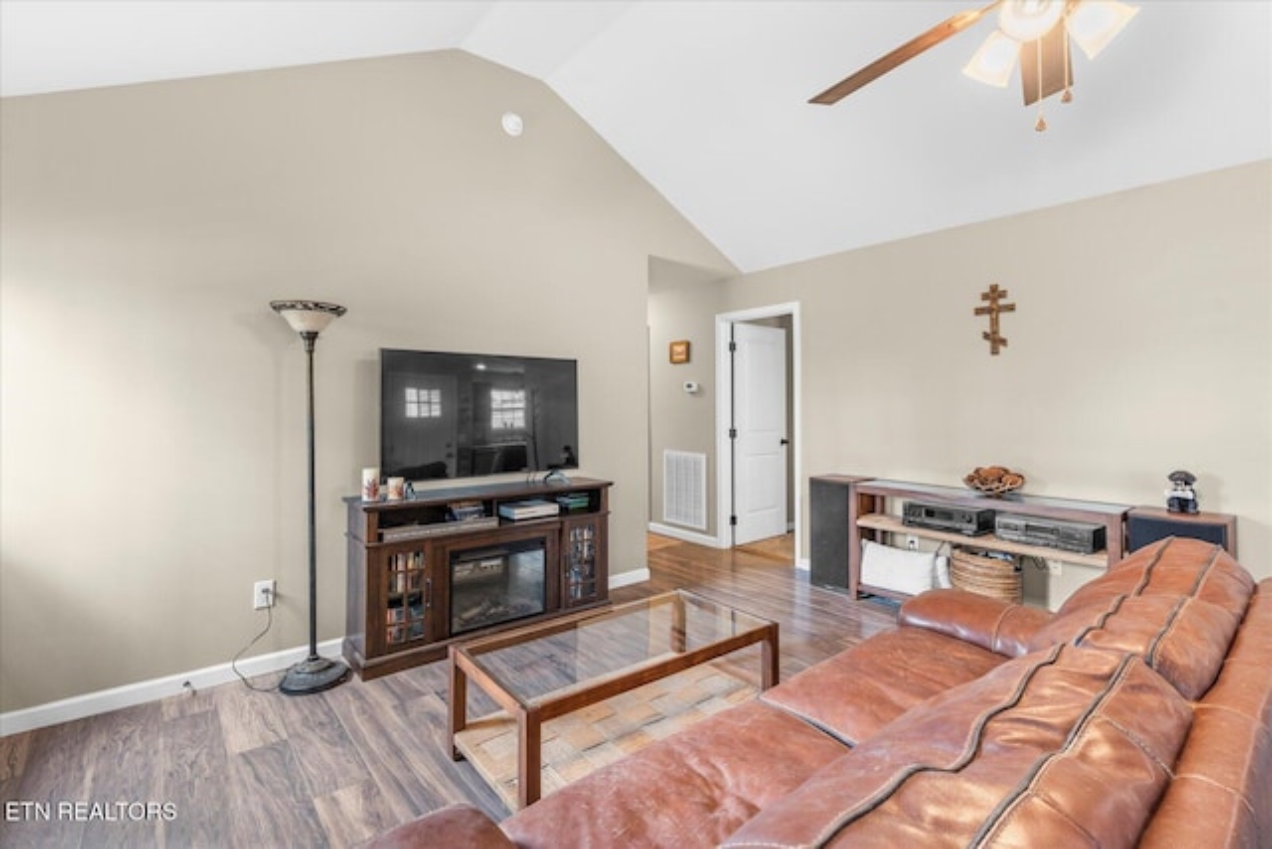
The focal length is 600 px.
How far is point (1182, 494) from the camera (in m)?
2.947
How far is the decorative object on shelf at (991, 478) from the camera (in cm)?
353.3
